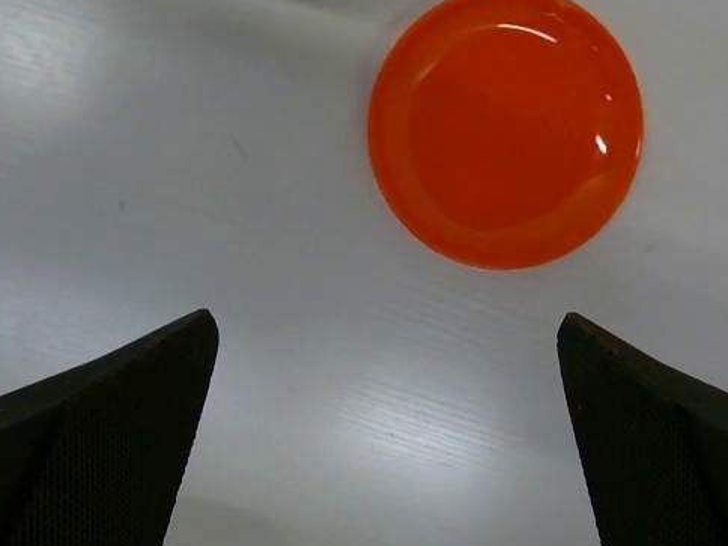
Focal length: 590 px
[INFO] the spot at <420, 450> distance from viewpoint: 36.0 cm
[INFO] the spot at <394, 167> depth value: 32.3 cm
[INFO] the spot at <491, 193> to the spot at <148, 103> straight line: 19.4 cm
[INFO] straight-line distance the spot at <415, 128> to the spot at <661, 84>: 14.4 cm
